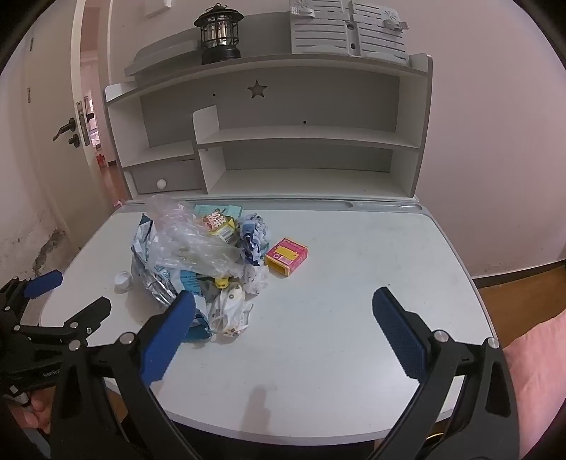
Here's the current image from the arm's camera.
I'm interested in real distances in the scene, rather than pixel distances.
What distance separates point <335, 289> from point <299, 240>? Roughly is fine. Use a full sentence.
The actual distance between point <335, 289> and point <299, 240> is close to 108 millimetres.

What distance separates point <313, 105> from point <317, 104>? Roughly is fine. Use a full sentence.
The actual distance between point <313, 105> and point <317, 104> is close to 11 millimetres.

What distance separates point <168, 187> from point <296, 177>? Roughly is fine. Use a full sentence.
The actual distance between point <168, 187> and point <296, 177> is close to 330 millimetres.

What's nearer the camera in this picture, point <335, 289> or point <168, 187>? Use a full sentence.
In the depth comparison of point <335, 289> and point <168, 187>, the closer one is point <335, 289>.

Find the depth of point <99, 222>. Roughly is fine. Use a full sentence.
Looking through the camera, point <99, 222> is about 606 millimetres away.

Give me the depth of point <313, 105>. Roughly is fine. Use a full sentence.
The image puts point <313, 105> at a depth of 466 millimetres.

